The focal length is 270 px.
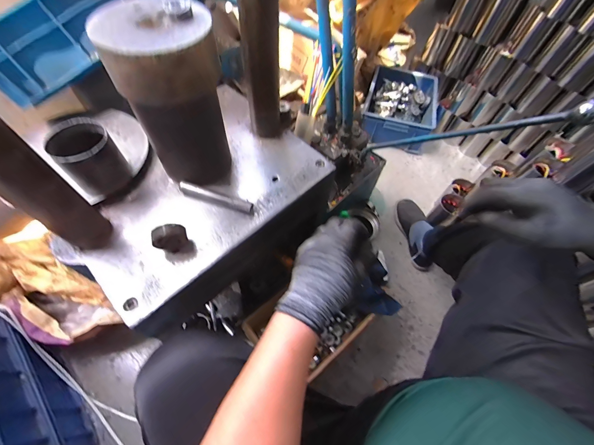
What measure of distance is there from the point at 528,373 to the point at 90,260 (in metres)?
0.69

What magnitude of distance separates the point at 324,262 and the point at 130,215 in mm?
368

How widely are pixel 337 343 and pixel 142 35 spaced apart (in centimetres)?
76.5

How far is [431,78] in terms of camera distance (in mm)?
1250

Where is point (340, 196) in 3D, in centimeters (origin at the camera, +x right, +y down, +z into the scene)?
(12.0, -7.2, 75.7)

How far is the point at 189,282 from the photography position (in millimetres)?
429

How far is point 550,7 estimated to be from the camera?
0.81 meters

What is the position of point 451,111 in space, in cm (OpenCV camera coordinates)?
(66.3, -47.9, 117.5)

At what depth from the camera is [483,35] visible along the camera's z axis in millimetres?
1070

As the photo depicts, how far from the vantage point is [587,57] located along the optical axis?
782 mm

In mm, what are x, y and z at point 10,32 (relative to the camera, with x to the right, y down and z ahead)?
(-477, -317, 454)

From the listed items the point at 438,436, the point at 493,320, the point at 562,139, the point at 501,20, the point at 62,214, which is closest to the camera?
the point at 438,436

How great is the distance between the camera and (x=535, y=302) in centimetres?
40.6

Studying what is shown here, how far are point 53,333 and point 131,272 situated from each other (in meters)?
0.45

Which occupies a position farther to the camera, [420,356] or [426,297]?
[426,297]

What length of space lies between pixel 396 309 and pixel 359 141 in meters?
0.44

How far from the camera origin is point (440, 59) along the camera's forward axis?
1288 mm

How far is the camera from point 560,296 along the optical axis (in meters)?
0.40

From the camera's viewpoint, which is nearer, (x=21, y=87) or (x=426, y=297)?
(x=21, y=87)

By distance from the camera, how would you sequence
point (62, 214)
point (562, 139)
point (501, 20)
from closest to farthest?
point (62, 214) → point (562, 139) → point (501, 20)

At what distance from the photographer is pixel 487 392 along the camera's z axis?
1.081 feet

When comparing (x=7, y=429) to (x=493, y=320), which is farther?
(x=7, y=429)

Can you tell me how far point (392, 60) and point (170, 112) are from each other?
124.7 cm
